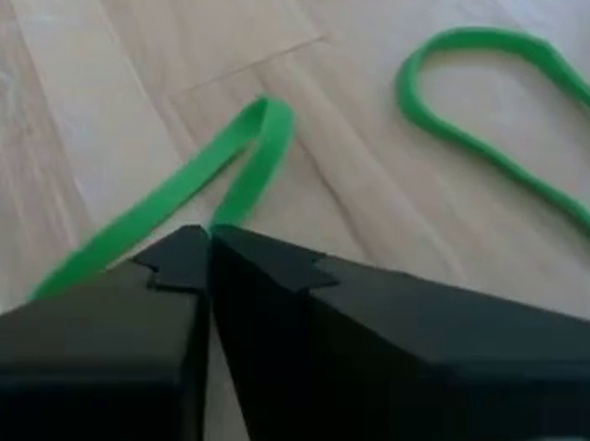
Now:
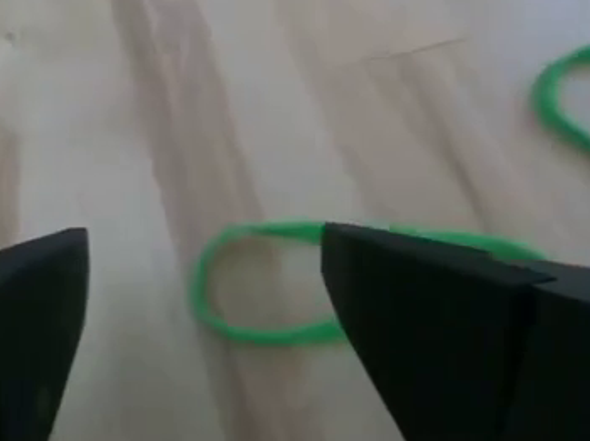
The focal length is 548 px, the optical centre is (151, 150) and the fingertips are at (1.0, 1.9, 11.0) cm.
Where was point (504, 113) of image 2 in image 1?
[370, 115]
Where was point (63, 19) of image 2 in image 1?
out of view
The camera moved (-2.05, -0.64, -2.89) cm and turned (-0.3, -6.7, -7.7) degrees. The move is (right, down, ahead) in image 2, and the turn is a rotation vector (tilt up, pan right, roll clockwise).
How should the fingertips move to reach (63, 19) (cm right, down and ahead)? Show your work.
In image 1: out of view, so can't triangulate
Estimated depth: about 16.7 cm
Right of the camera = (x - centre x) * depth / focal length = (63 - 151) * 16.7 / 548 = -2.7 cm
Down from the camera = (y - centre y) * depth / focal length = (19 - 150) * 16.7 / 548 = -4.0 cm
From the fingertips = (right, down, depth) - fingertips = (-2.7, -4.0, 16.7) - (1.0, 1.9, 11.0) = (-3.7, -5.9, 5.7) cm
Between the fingers? no
